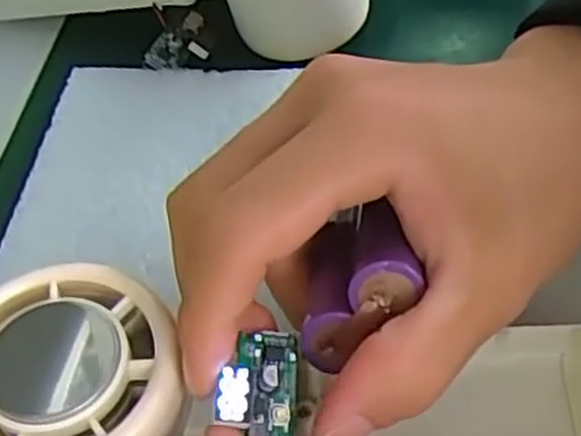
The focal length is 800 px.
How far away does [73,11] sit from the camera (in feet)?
1.118

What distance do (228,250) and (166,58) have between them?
175mm

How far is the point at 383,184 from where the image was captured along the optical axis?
0.172m

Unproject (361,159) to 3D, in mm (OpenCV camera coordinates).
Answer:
(15, -12, 168)

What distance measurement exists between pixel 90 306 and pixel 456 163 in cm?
9.3

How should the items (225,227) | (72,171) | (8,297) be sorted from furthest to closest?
(72,171)
(8,297)
(225,227)

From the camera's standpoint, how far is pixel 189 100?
0.309 m

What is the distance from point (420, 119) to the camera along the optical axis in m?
0.171

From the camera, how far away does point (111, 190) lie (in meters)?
0.285

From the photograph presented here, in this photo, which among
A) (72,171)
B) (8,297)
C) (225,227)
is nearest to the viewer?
(225,227)

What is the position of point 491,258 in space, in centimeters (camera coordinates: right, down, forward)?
(4.5, 0.9, 17.8)

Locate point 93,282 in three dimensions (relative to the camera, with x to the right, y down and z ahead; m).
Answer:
(-0.048, 0.016, 0.202)

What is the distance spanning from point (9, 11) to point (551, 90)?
250mm

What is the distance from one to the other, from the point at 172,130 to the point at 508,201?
0.157 meters

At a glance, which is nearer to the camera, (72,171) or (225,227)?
(225,227)

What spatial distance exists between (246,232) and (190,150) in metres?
0.136

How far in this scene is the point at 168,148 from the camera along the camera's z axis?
29.6cm

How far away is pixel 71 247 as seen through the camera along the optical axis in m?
0.271

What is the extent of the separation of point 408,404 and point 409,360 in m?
0.010

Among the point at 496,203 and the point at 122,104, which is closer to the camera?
the point at 496,203

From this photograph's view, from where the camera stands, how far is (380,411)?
0.583ft

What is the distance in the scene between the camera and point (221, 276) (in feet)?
0.554

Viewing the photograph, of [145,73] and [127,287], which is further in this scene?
[145,73]
